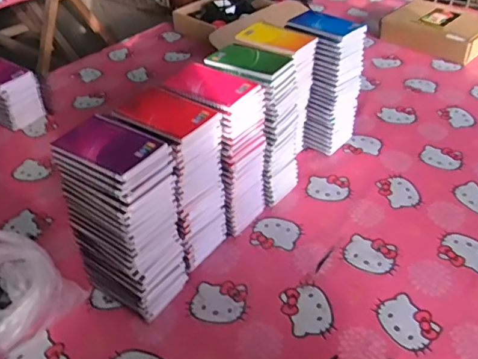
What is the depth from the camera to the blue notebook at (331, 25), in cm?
91.6
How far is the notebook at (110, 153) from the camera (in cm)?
62.3
